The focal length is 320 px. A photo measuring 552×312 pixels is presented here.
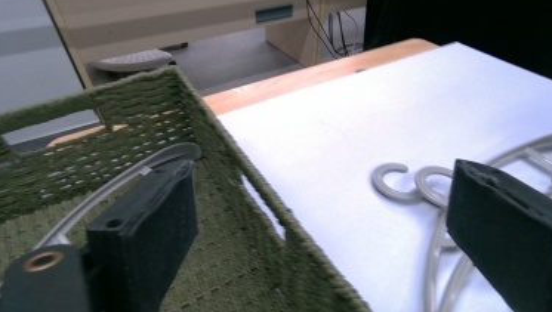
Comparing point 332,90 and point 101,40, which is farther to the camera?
point 101,40

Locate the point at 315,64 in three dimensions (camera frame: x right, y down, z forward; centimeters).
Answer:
(23.5, -53.6, 187.2)

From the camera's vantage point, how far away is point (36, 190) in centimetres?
33.3

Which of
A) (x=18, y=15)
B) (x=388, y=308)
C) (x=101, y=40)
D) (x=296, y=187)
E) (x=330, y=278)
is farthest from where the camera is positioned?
(x=101, y=40)

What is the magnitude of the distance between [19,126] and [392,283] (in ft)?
1.20

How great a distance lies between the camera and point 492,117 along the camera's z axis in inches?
18.68

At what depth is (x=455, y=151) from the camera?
0.42 meters

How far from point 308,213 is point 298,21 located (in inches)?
66.02

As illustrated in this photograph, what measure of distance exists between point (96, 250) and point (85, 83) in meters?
1.48

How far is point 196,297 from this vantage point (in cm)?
27.0

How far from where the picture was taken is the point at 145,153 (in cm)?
37.7

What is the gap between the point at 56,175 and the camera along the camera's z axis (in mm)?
337

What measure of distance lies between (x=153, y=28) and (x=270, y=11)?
0.56m

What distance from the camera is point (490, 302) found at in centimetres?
26.4

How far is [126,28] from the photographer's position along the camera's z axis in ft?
4.25

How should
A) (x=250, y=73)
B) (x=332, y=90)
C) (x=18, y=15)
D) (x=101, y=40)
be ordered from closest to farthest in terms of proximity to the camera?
(x=332, y=90) → (x=18, y=15) → (x=101, y=40) → (x=250, y=73)

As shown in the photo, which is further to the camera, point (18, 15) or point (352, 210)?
point (18, 15)

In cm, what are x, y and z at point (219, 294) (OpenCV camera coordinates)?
(-4.7, 11.7, 27.1)

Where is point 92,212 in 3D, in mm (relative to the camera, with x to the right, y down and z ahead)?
(-189, 58, 337)

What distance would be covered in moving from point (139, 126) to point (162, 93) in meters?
0.04

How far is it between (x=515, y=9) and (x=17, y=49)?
161.9 cm

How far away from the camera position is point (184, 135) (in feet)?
1.28

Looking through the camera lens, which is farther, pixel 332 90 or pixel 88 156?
pixel 332 90
